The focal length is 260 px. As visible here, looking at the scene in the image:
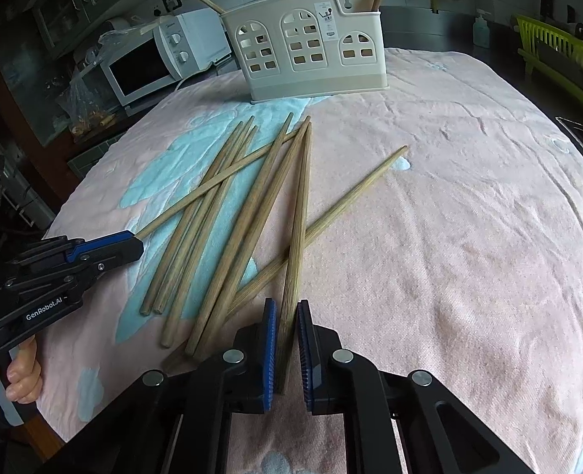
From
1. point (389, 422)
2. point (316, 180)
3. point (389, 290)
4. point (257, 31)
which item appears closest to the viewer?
point (389, 422)

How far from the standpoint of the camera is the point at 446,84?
0.272 meters

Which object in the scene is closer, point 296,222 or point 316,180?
point 296,222

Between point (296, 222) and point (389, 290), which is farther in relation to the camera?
point (296, 222)

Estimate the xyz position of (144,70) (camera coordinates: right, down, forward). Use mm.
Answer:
(-541, -628, 707)

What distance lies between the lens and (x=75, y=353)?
13.8 cm

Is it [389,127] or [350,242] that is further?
[389,127]

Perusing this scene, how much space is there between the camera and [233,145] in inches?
9.97

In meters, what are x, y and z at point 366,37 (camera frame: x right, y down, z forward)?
(0.091, -0.237, 0.231)

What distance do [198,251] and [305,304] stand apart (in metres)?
0.094

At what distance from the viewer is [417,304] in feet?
0.387

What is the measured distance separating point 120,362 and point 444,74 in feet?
1.740

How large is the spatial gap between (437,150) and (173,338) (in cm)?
24.2

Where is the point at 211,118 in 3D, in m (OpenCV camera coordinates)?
(-0.114, -0.172, 0.335)

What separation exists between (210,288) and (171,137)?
28.6 centimetres

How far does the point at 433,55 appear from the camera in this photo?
0.387 metres

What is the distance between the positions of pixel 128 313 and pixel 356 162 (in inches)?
8.24

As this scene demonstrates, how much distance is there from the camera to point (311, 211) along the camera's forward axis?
174mm

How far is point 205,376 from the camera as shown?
0.066 meters

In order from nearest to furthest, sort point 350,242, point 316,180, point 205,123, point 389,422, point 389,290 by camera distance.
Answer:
point 389,422 → point 389,290 → point 350,242 → point 316,180 → point 205,123

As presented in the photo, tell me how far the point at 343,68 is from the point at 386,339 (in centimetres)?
30.2

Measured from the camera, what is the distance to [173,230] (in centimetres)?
19.9

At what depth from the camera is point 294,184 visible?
19.6 centimetres
